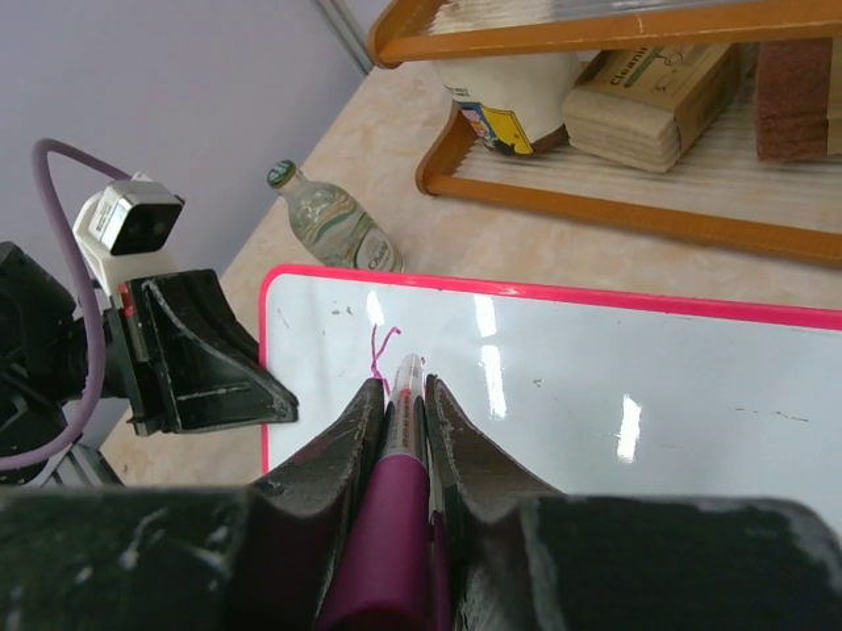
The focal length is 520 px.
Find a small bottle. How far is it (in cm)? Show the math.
Location: (329, 220)
Opposite edges: (304, 246), (356, 202)
Apparent size = sqrt((356 - 304)^2 + (246 - 202)^2) = 68 px
Real size: about 6.2 cm
Depth = focal length * real size / apparent size = 520 * 6.2 / 68 = 47.4 cm
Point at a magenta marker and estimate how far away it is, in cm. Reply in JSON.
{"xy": [378, 585], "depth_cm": 6.1}
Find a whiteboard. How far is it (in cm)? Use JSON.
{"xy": [615, 393], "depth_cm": 19.5}
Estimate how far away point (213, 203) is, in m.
0.741
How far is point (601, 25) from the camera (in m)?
0.327
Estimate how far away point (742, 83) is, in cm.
42.8
